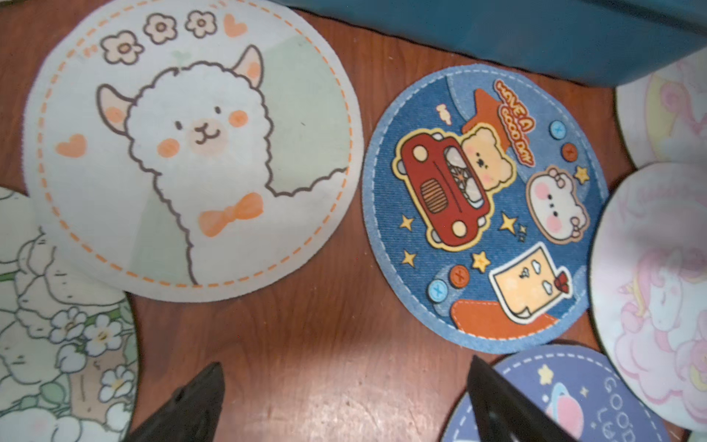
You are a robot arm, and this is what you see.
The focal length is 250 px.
Along the gripper's pointing direction, how far is the fingertip plane from the purple coaster located at (568,378) (metres)? No need to be exact. Answer: Close to 0.04 meters.
Along the gripper's pointing direction, how far is the fingertip plane from the alpaca coaster located at (192,140) (metres)? No need to be exact. Answer: Close to 0.08 meters.
Along the gripper's pointing direction, how far is the fingertip plane from the denim-blue coaster located at (484,185) (metres)? No need to be exact. Answer: Close to 0.10 meters.
how much do i slide the jaws over and up or down so they're lined up on the denim-blue coaster located at (484,185)
Use metres. No need to be exact. Answer: Move 0.09 meters right and 0.04 meters up to align with the denim-blue coaster located at (484,185).
